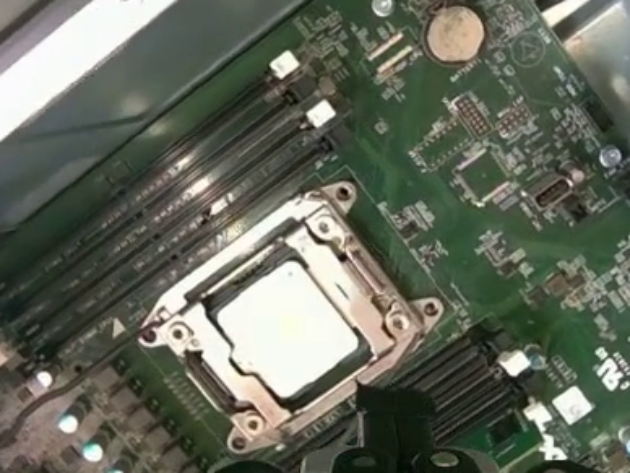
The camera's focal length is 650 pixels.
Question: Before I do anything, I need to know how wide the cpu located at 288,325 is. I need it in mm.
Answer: 44 millimetres

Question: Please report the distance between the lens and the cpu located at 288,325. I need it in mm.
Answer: 242 millimetres

